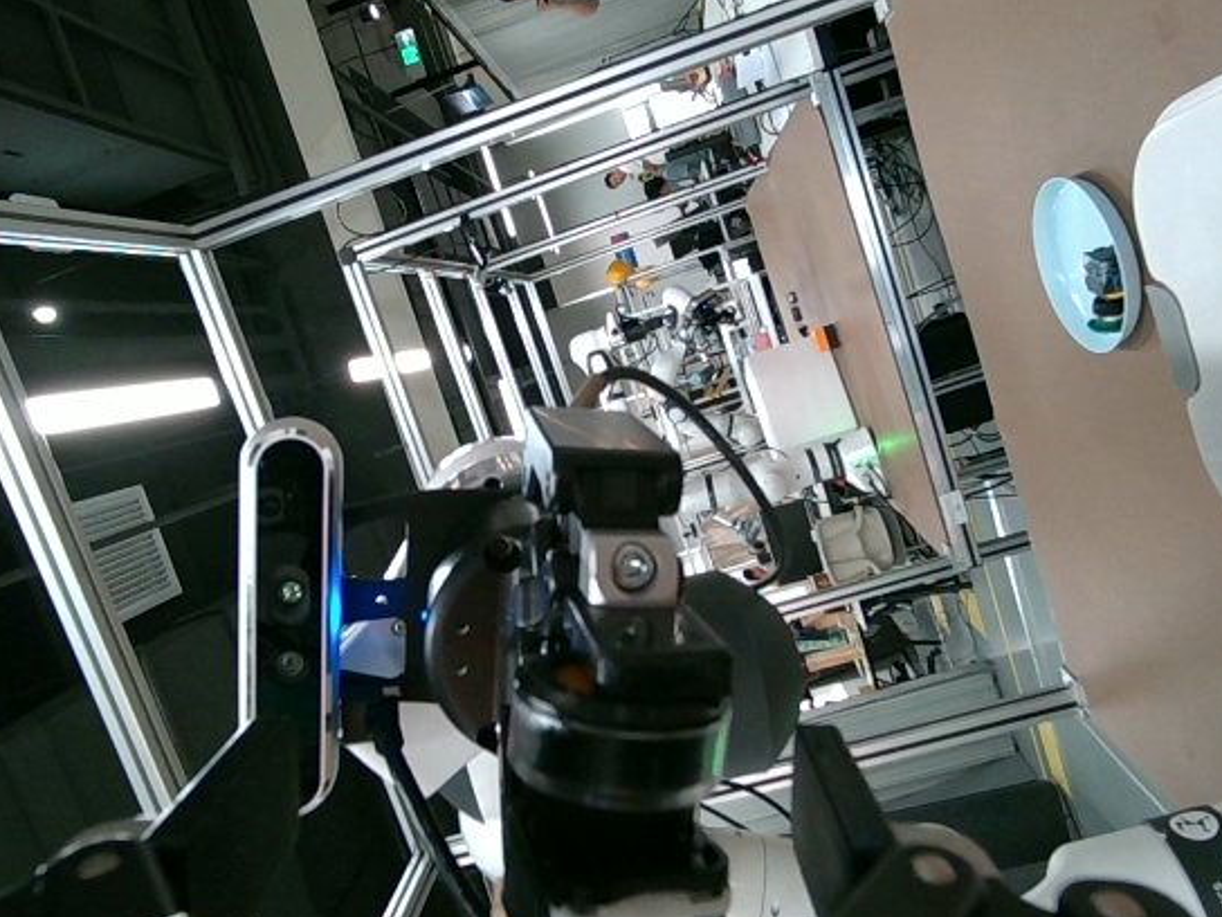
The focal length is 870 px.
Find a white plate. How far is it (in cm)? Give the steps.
Position in the image: (1077, 216)
Endpoints: (1066, 179), (1109, 349)
Size in the image = sqrt((1109 - 1066)^2 + (349 - 179)^2) = 175 px
Actual size ≈ 17.3 cm
Depth = focal length * actual size / size in the image = 870 * 17.3 / 175 = 86.0 cm
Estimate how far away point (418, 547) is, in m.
0.307
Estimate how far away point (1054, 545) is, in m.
1.274
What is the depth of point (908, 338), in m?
1.936
